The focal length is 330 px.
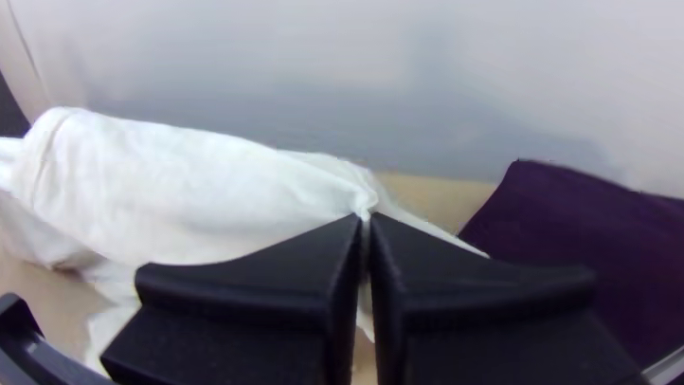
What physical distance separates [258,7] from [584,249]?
45.8 cm

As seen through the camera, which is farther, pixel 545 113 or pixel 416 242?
pixel 545 113

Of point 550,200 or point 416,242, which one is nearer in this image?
point 416,242

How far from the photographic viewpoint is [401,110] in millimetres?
468

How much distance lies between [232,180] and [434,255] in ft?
0.35

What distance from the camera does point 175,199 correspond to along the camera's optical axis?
5.77 inches

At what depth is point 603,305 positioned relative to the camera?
0.17 meters

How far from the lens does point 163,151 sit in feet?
0.50

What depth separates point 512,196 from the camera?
0.25 meters

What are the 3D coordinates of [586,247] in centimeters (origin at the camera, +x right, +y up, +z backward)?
(17.7, -4.9, -18.9)

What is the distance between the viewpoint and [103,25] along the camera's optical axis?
1.469 feet

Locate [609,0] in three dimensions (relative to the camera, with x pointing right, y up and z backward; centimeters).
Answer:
(33.1, 22.1, -24.5)

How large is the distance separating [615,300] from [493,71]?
32.9cm

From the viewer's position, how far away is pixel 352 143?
1.783ft

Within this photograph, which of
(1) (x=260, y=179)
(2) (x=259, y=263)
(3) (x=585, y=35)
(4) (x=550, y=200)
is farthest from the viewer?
(3) (x=585, y=35)

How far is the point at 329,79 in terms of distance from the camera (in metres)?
0.45

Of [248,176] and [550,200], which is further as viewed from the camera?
[550,200]

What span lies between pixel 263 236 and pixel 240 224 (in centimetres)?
1.2

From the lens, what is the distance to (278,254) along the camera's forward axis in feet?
0.21

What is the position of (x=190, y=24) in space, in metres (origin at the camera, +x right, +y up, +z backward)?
(-0.243, 0.249, -0.419)

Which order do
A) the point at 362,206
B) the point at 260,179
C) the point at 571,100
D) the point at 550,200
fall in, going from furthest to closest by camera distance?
the point at 571,100
the point at 550,200
the point at 260,179
the point at 362,206

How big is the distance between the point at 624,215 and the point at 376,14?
0.35 metres

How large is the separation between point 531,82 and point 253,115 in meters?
0.45
